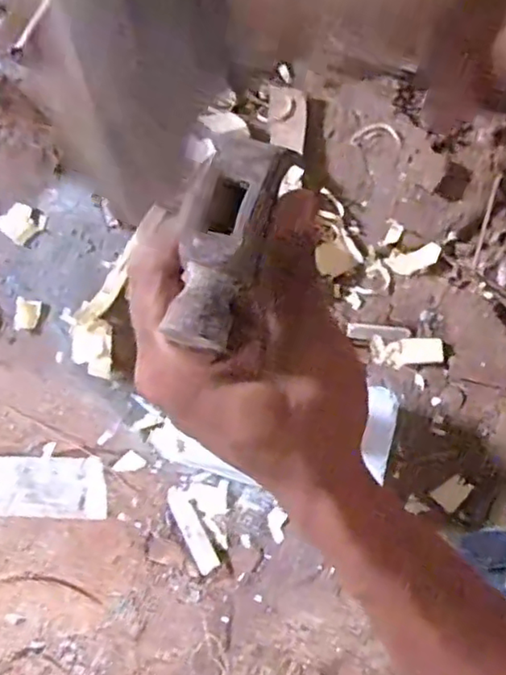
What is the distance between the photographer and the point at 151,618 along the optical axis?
574 millimetres

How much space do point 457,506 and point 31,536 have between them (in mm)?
420

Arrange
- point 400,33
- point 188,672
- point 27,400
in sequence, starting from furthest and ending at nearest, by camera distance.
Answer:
point 27,400
point 188,672
point 400,33

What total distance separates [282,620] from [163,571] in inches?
4.99

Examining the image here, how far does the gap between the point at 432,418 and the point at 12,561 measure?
0.441m

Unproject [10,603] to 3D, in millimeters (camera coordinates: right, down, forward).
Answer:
(-229, 252, 560)

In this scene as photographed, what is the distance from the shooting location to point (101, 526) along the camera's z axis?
592 mm

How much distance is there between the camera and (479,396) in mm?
617

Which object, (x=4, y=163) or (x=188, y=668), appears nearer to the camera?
(x=188, y=668)

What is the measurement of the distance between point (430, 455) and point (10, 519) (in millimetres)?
423

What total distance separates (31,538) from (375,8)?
0.565m

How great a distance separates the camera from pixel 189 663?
0.547 metres

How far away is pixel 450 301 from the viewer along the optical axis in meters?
0.651

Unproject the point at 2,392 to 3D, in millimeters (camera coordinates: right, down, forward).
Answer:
(-254, 56, 614)

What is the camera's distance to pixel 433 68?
0.160 metres

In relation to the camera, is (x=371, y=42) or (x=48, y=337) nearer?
(x=371, y=42)

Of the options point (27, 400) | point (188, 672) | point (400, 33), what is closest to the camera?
point (400, 33)

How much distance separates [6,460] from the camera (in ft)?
1.947

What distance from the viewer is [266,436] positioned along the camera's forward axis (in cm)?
23.0

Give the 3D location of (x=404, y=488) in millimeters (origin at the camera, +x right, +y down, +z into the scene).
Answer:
(155, 154, 598)

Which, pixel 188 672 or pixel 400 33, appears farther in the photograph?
pixel 188 672

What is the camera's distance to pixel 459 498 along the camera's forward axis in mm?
587

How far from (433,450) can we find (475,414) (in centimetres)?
5.9
